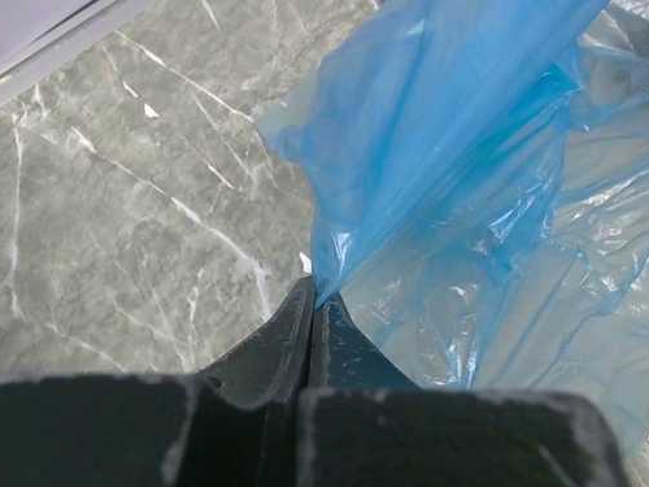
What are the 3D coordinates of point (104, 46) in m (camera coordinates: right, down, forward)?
(-0.202, -0.181, 0.464)

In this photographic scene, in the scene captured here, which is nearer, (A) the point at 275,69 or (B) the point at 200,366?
(B) the point at 200,366

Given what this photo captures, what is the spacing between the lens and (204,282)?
40.1 cm

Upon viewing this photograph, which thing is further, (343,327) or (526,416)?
(343,327)

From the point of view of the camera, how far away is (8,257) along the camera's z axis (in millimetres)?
398

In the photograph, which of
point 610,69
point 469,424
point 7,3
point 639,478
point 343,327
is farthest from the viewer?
point 610,69

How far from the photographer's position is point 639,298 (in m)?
0.415

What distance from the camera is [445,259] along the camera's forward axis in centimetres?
39.2

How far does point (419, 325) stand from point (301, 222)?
0.413 ft

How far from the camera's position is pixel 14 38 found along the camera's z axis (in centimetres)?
45.1

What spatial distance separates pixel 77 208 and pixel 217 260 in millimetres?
122

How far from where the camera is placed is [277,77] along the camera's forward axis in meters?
0.464

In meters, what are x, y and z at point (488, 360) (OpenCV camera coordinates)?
(0.126, 0.090, 0.387)

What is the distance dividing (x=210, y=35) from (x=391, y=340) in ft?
1.062

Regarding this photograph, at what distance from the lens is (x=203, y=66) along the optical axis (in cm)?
46.3

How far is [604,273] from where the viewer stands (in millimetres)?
413

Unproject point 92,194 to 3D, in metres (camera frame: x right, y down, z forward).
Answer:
(-0.189, -0.040, 0.419)

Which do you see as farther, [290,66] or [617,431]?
[290,66]

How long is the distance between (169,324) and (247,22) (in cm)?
29.1

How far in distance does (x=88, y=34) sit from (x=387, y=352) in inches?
15.42

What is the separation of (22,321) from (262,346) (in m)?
0.361

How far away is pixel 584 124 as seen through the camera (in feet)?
1.430

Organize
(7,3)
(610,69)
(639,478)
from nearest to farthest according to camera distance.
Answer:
1. (639,478)
2. (7,3)
3. (610,69)
